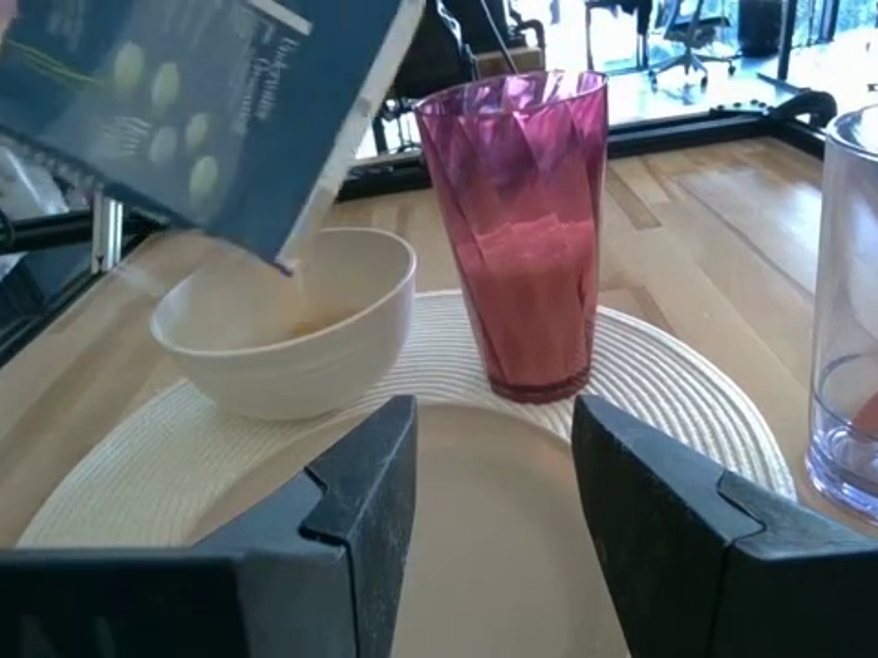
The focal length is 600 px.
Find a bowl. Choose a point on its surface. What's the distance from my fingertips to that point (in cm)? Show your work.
Where the fingertips would meet: pixel (513, 430), depth ≈ 10.9 cm
Bowl: pixel (262, 364), depth ≈ 28.0 cm
Ahead = object depth - fingertip depth = 28.0 - 10.9 = 17.1 cm
Right of the fingertips ≈ -10.1 cm
Down from the fingertips ≈ -0.2 cm
Straight-line distance = sqrt(ahead^2 + right^2 + down^2) = sqrt(17.1^2 + (-10.1)^2 + (-0.2)^2) = 19.9 cm
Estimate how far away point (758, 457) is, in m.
0.27
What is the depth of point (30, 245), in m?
0.73
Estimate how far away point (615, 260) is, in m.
0.46
